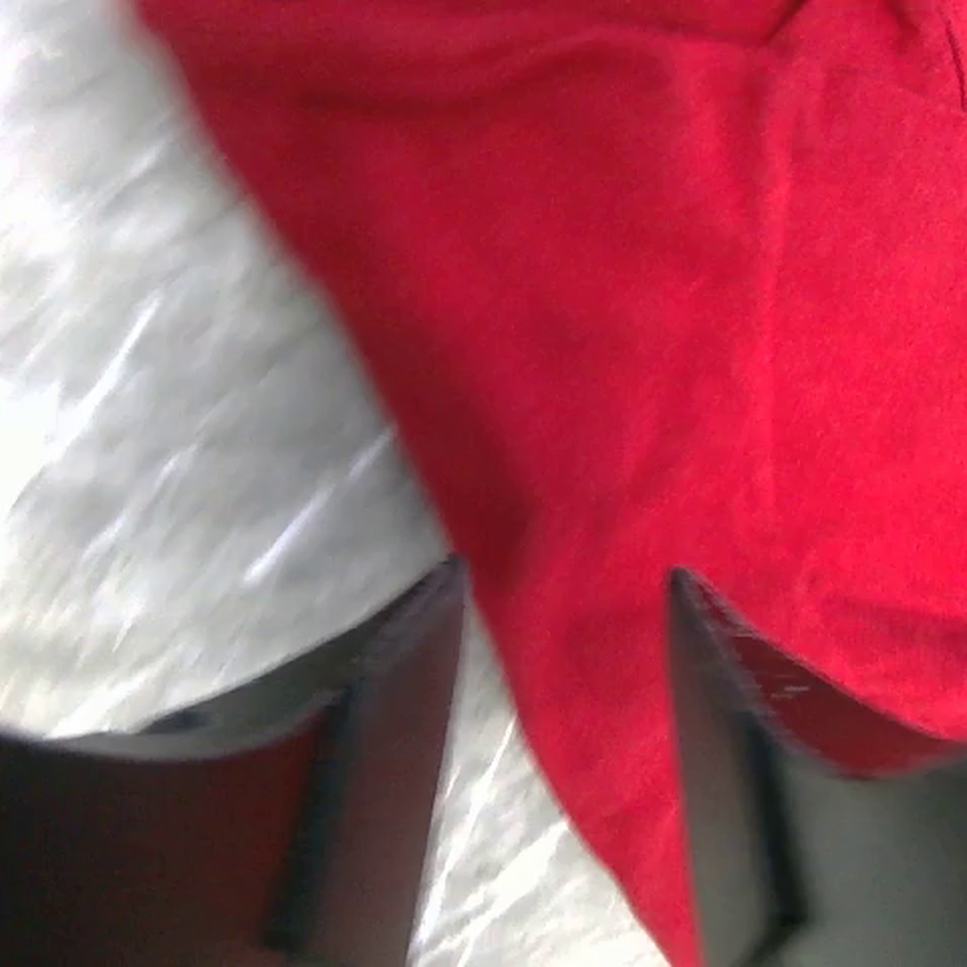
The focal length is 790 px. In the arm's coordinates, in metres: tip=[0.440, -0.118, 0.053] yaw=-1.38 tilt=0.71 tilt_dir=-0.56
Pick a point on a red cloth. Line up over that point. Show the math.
Red cloth: at (756, 293)
Spot straight below the gripper: (495, 519)
Error right in the picture: about 0.066 m
Error up in the picture: about 0.046 m
Picture right, in the arm's axes = (cos(yaw), sin(yaw)) = (cos(-1.38), sin(-1.38)) = (0.190, -0.982)
Picture up, in the arm's axes = (-sin(yaw), cos(yaw)) = (0.982, 0.190)
Move = error right * picture right + error up * picture up = 0.066 * (0.190, -0.982) + 0.046 * (0.982, 0.190) = (0.058, -0.056) m
Target = tip + move = (0.440, -0.118) + (0.058, -0.056) = (0.498, -0.174) m
Distance to move = sqrt(0.058^2 + (-0.056)^2) = 0.081 m
Already lined up (within 0.02 m)? 0.081 >= 0.02, so no
